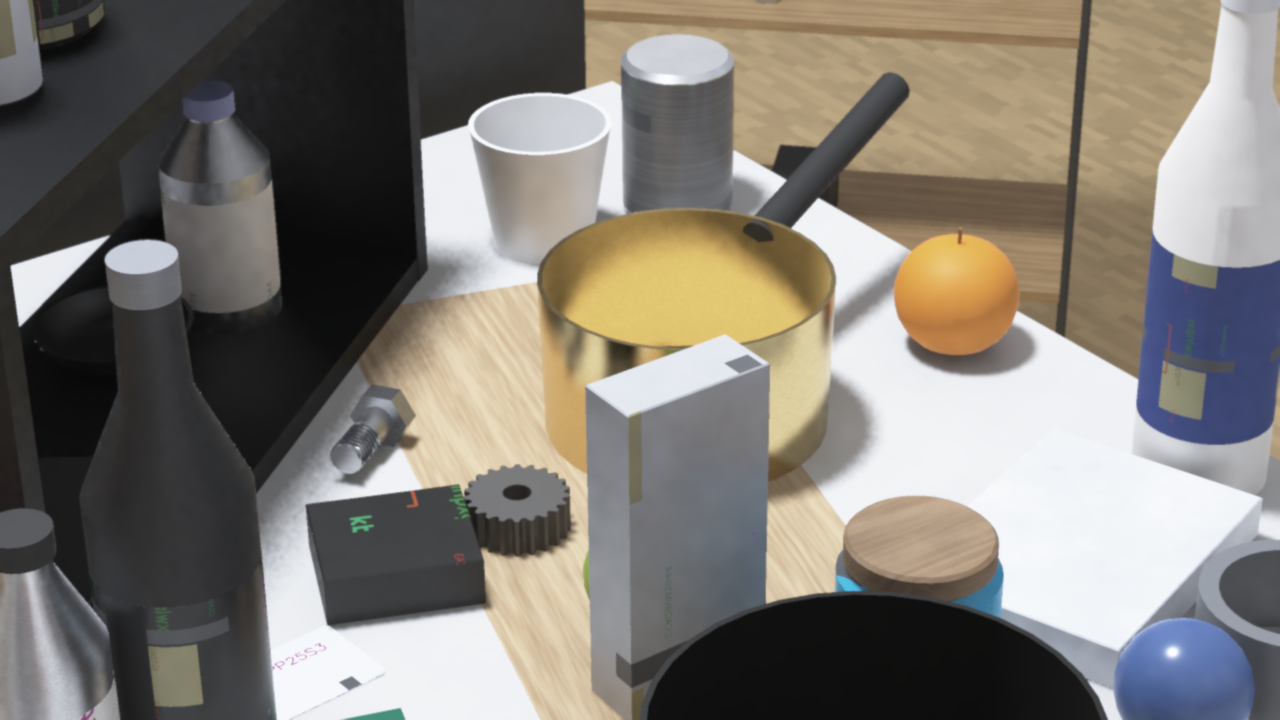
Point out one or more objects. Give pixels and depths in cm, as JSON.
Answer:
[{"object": "bottle", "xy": [173, 520], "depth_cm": 116.5}, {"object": "box", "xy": [395, 554], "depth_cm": 143.2}]

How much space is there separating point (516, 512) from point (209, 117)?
0.32 metres

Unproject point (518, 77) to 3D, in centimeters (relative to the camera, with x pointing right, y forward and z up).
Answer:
(-9.0, 202.8, 20.9)

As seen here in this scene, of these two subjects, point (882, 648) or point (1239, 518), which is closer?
point (882, 648)

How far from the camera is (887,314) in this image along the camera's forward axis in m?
1.71

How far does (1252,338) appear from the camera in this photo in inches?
57.74

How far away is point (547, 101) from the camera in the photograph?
179.2 centimetres

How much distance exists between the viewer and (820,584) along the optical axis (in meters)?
1.46

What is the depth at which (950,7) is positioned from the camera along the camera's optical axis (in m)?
2.62

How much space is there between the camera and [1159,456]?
151.6 centimetres

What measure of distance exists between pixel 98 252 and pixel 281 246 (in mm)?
116

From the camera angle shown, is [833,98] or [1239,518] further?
[833,98]

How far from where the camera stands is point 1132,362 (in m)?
3.13

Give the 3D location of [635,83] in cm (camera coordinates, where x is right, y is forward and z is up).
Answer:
(-0.3, 176.8, 17.8)

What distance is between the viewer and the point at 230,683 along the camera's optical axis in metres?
1.21

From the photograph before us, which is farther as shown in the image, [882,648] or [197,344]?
[197,344]

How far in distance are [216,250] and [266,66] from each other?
0.14 metres

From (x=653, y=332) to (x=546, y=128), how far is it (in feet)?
0.67
